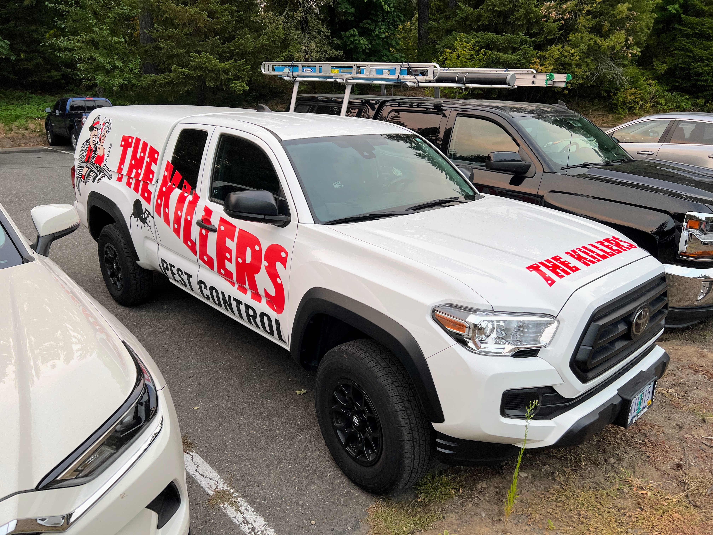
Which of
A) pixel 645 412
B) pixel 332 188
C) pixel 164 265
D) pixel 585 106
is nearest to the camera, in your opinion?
pixel 645 412

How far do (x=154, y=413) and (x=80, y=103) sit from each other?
19.0 meters

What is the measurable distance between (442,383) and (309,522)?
1.00 m

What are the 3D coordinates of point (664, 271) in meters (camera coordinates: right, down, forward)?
(1.74, 0.02, 2.90)

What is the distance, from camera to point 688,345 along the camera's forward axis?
4.21 meters

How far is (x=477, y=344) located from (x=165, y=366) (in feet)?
8.87

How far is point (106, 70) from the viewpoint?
19.5 metres

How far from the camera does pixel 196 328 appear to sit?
15.0 feet

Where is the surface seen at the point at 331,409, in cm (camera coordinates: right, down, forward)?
(-14, 77, 277)

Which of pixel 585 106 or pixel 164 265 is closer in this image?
pixel 164 265

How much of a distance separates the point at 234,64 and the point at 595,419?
20.1 meters

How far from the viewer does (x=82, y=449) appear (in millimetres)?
1596

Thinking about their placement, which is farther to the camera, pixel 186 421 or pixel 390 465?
pixel 186 421

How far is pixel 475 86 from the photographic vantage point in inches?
249

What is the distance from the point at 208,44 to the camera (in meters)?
19.6

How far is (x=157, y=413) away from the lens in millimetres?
1895

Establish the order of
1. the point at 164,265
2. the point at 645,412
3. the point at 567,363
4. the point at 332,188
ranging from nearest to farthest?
the point at 567,363 → the point at 645,412 → the point at 332,188 → the point at 164,265

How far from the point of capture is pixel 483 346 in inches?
85.6

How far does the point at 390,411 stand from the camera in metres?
2.35

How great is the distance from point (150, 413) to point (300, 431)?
1.47 meters

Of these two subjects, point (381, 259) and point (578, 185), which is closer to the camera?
point (381, 259)

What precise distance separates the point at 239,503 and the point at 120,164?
128 inches

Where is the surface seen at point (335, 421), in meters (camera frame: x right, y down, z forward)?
(-0.12, 0.83, 2.77)
